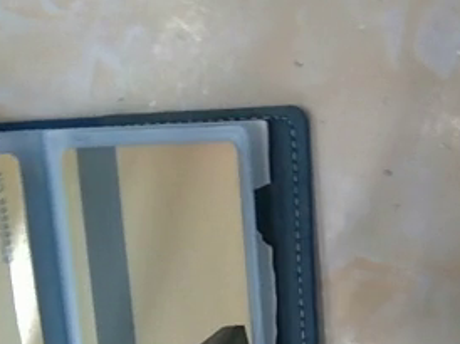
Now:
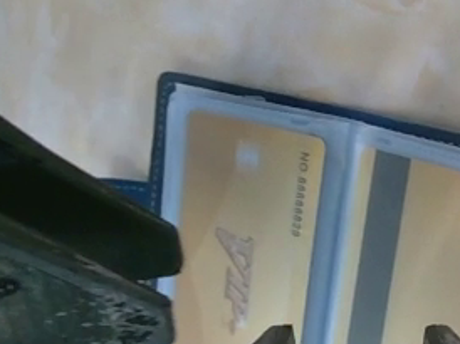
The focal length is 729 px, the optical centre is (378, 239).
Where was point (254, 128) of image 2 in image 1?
out of view
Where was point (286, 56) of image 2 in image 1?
out of view
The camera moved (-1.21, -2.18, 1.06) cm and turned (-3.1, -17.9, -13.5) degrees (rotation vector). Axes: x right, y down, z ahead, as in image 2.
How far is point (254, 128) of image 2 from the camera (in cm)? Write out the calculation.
In image 1: out of view, so can't triangulate
Estimated depth ≈ 21.6 cm
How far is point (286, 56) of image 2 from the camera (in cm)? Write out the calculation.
In image 1: out of view, so can't triangulate
Estimated depth ≈ 22.0 cm
